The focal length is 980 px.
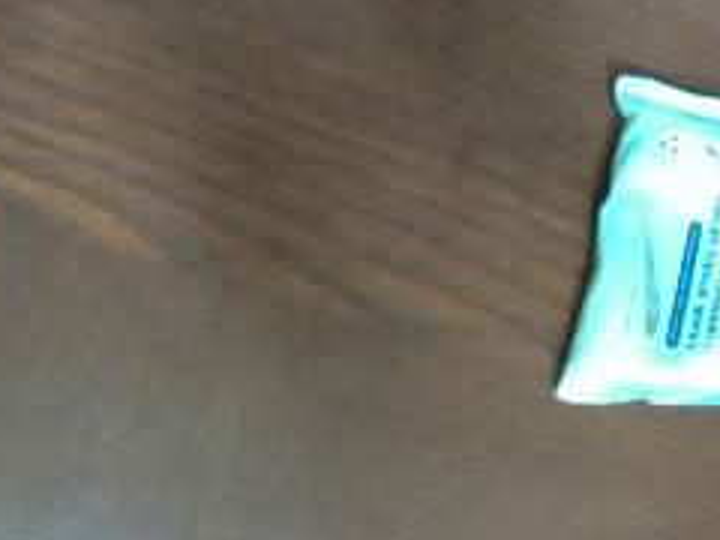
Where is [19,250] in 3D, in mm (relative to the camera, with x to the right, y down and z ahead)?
(-119, -6, 347)

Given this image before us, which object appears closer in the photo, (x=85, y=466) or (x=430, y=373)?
(x=85, y=466)

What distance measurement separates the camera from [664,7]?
1.356 feet

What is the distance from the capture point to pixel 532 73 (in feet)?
1.300

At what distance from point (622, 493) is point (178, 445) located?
172mm

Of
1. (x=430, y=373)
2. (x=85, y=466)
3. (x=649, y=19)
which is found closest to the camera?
(x=85, y=466)

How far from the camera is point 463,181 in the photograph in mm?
383

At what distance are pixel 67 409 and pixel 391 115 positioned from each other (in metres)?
0.162

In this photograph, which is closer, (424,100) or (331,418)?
(331,418)

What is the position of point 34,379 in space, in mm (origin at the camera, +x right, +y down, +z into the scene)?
(-113, 39, 340)

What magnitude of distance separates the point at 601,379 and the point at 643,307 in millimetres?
31

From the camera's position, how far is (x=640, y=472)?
37.5cm

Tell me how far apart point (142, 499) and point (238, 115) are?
144mm

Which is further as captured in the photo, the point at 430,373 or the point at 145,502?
the point at 430,373

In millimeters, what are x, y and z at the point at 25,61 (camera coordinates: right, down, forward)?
(-119, -73, 360)

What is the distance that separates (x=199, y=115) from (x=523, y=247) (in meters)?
0.132

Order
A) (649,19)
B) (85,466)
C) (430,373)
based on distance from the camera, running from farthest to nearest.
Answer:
(649,19), (430,373), (85,466)

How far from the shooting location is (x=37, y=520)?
0.332 metres

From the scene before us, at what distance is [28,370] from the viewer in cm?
34.1

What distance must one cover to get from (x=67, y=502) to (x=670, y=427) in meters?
0.231

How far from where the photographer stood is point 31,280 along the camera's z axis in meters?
0.346

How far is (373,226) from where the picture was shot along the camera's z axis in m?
0.373

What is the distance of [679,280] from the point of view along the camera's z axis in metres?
0.357
